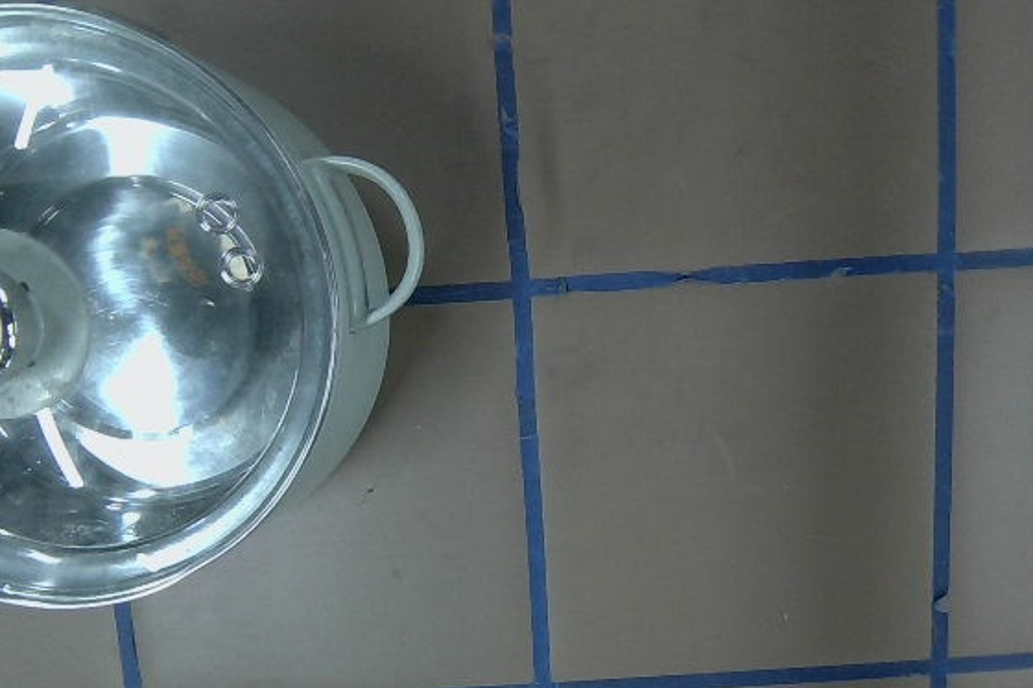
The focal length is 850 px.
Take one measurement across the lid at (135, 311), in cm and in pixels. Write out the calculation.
Real size ~ 22.6 cm
Edge pixels: (135, 30), (135, 594)
Apparent size = 594 - 30 = 564 px
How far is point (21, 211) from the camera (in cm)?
41.8
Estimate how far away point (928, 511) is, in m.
0.494
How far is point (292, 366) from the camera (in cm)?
42.7
